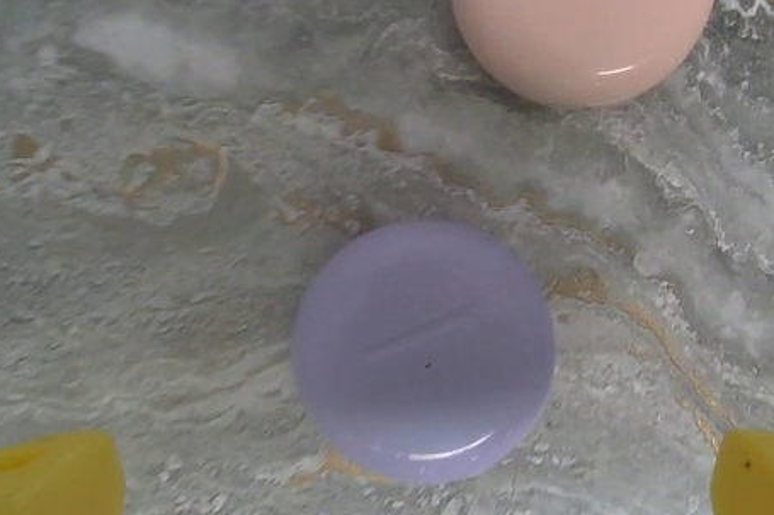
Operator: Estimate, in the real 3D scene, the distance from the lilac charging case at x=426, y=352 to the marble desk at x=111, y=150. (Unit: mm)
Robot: roughly 75 mm
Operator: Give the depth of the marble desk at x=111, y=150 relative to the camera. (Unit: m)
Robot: roughly 0.135 m
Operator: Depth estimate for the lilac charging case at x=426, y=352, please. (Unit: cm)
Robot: roughly 12.9 cm
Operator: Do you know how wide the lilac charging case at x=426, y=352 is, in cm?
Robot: roughly 5.1 cm
